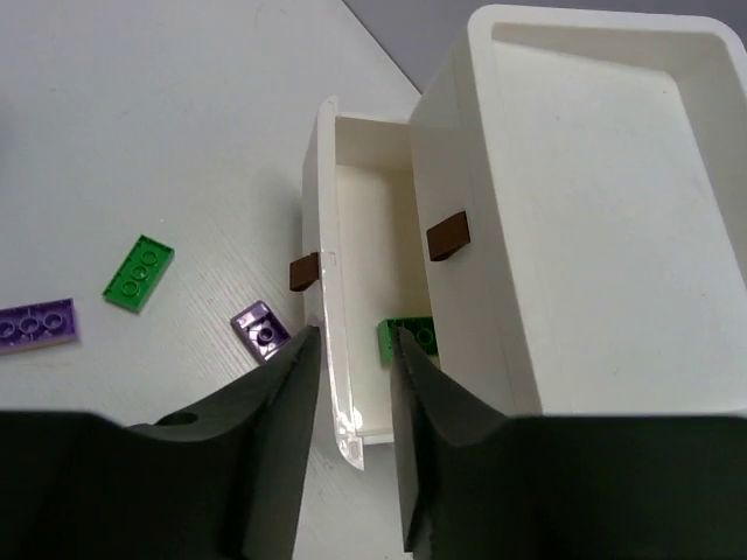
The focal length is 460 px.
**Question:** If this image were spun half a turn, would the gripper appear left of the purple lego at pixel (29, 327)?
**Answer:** Yes.

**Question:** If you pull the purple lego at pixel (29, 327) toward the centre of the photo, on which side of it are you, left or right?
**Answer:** Right.

